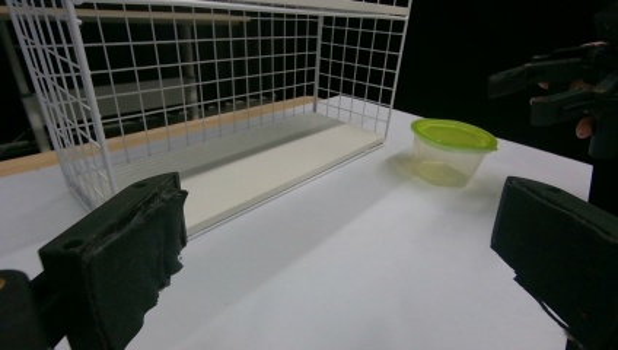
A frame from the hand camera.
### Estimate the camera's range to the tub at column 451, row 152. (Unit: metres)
0.371 m.

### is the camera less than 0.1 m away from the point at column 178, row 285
No.

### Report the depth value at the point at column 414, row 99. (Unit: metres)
0.811 m.

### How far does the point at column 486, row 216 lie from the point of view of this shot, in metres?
0.353 m.

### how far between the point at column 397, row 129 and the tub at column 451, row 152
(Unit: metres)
0.225 m.

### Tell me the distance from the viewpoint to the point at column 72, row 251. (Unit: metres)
0.054 m.

